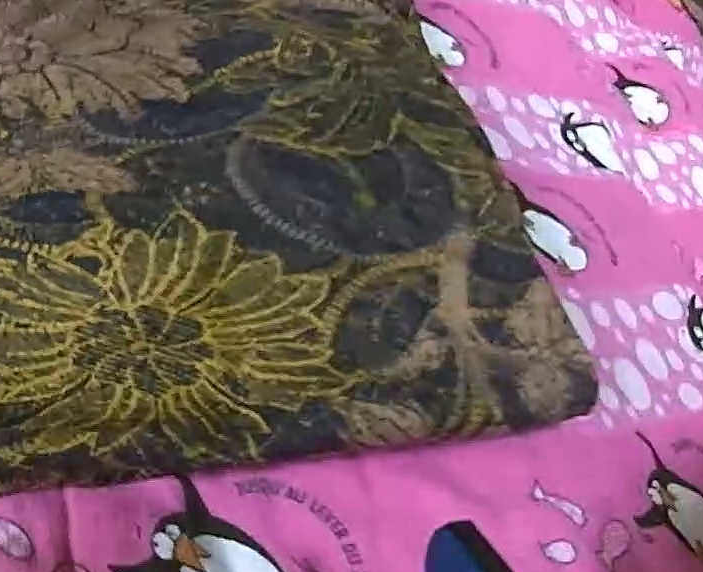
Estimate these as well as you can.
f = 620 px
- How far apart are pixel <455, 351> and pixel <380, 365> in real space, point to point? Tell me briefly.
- It comes to 2.7 centimetres.
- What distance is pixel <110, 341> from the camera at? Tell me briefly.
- 16.8 centimetres or so.
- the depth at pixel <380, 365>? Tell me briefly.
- Pixel <380, 365> sits about 18.9 centimetres away.
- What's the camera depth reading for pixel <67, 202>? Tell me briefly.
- Roughly 18.0 centimetres.
